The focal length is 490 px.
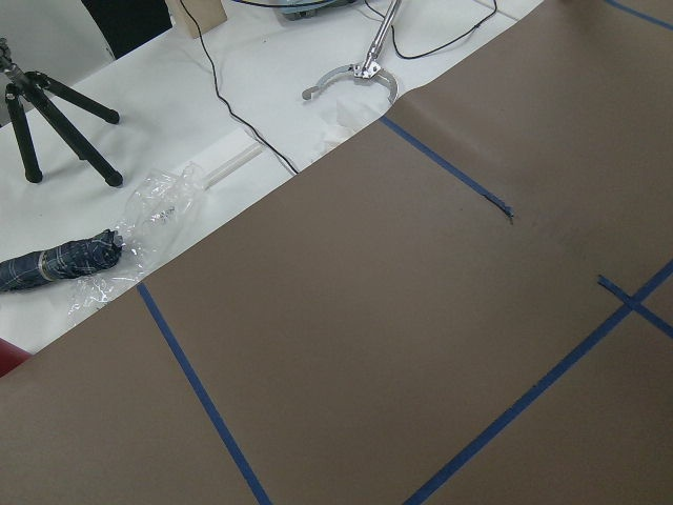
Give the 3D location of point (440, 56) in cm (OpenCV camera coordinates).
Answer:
(19.1, -36.8, 90.5)

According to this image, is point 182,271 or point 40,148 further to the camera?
point 40,148

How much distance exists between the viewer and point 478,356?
495mm

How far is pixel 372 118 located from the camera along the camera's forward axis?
33.12 inches

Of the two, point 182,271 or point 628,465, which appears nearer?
point 628,465

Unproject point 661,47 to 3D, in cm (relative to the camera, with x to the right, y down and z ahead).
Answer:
(45.0, -28.7, 67.2)

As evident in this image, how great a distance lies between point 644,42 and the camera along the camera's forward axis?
68.3cm

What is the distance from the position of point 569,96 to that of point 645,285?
29.0 centimetres

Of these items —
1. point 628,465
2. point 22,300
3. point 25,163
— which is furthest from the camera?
point 25,163

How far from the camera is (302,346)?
536 mm

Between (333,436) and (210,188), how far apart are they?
501mm

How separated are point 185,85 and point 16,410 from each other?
68.6 cm

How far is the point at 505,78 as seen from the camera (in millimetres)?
695

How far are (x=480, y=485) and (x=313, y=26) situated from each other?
3.018 feet

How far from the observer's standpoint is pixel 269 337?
1.801ft

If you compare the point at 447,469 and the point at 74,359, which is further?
the point at 74,359

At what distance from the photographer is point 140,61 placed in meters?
1.071

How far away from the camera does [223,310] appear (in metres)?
0.578

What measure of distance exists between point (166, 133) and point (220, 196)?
216 mm

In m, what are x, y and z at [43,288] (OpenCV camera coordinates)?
(-0.464, 0.053, 0.773)

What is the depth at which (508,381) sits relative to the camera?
47.6cm

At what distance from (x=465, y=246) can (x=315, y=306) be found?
0.607ft

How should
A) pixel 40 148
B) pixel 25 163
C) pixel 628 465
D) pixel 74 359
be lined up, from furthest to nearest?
pixel 40 148 → pixel 25 163 → pixel 74 359 → pixel 628 465
